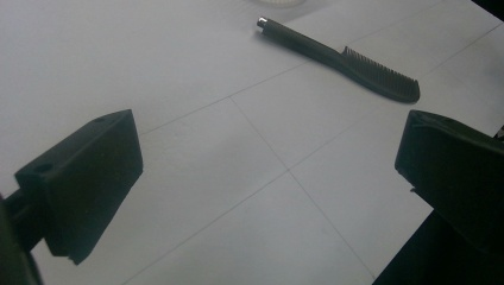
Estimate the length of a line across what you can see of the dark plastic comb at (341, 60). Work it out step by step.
Real size ~ 21.5 cm
Edge pixels: (258, 21), (419, 97)
Apparent size = sqrt((419 - 258)**2 + (97 - 21)**2) = 178 px
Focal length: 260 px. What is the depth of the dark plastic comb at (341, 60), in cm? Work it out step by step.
Distance from the camera = focal length * real size / apparent size = 260 * 21.5 / 178 = 31.4 cm
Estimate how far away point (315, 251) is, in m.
0.201
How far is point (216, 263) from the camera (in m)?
0.181
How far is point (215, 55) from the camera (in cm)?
28.0
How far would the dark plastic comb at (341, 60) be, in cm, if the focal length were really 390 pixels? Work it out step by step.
Distance from the camera = focal length * real size / apparent size = 390 * 21.5 / 178 = 47.1 cm
